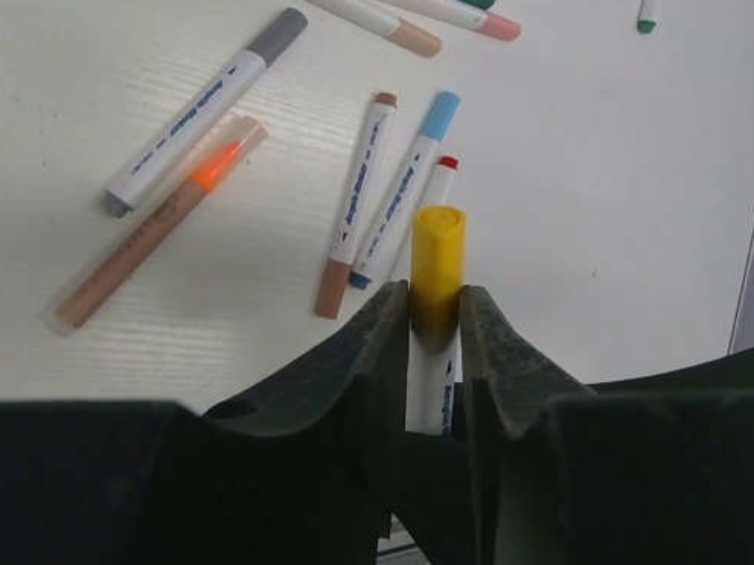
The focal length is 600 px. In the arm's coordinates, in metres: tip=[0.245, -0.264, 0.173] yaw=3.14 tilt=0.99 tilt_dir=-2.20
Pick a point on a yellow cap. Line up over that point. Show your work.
Yellow cap: pixel (439, 224)
Going straight down, the gripper lands at: (209, 230)
Error right in the image ≈ -0.007 m (as if seen from straight overhead; perspective puts the point's pixel right of the landing spot)
Error up in the image ≈ 0.020 m
Image right, in the arm's axes = (cos(yaw), sin(yaw)) = (cos(3.14), sin(3.14)) = (-1.000, 0.002)
Image up, in the arm's axes = (-sin(yaw), cos(yaw)) = (-0.002, -1.000)
Move = error right × image right + error up × image up = -0.007 × (-1.000, 0.002) + 0.020 × (-0.002, -1.000) = (0.007, -0.020) m
Target = tip + move = (0.245, -0.264) + (0.007, -0.020) = (0.252, -0.284) m
Length of the move = √(0.007² + (-0.020)²) = 0.021 m
Lined up before the move (within 0.02 m)? 0.021 ≥ 0.02, so no
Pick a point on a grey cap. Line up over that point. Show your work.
Grey cap: pixel (290, 25)
Going straight down, the gripper lands at: (209, 230)
Error right in the image ≈ 0.039 m
Error up in the image ≈ 0.093 m
Image right, in the arm's axes = (cos(yaw), sin(yaw)) = (cos(3.14), sin(3.14)) = (-1.000, 0.002)
Image up, in the arm's axes = (-sin(yaw), cos(yaw)) = (-0.002, -1.000)
Move = error right × image right + error up × image up = 0.039 × (-1.000, 0.002) + 0.093 × (-0.002, -1.000) = (-0.039, -0.093) m
Target = tip + move = (0.245, -0.264) + (-0.039, -0.093) = (0.206, -0.357) m
Length of the move = √((-0.039)² + (-0.093)²) = 0.101 m
Lined up before the move (within 0.02 m)? 0.101 ≥ 0.02, so no
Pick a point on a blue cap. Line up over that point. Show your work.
Blue cap: pixel (434, 125)
Going straight down, the gripper lands at: (209, 230)
Error right in the image ≈ 0.125 m
Error up in the image ≈ 0.048 m
Image right, in the arm's axes = (cos(yaw), sin(yaw)) = (cos(3.14), sin(3.14)) = (-1.000, 0.002)
Image up, in the arm's axes = (-sin(yaw), cos(yaw)) = (-0.002, -1.000)
Move = error right × image right + error up × image up = 0.125 × (-1.000, 0.002) + 0.048 × (-0.002, -1.000) = (-0.125, -0.048) m
Target = tip + move = (0.245, -0.264) + (-0.125, -0.048) = (0.120, -0.312) m
Length of the move = √((-0.125)² + (-0.048)²) = 0.134 m
Lined up before the move (within 0.02 m)? 0.134 ≥ 0.02, so no
